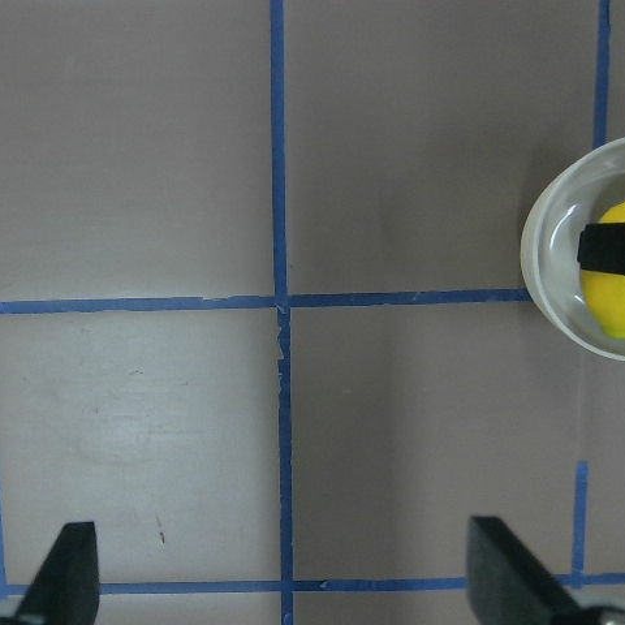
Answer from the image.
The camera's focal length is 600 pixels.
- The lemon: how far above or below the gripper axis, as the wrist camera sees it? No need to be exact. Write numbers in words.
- Four centimetres up
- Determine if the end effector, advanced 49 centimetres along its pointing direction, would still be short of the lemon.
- No
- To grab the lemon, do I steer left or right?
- Right
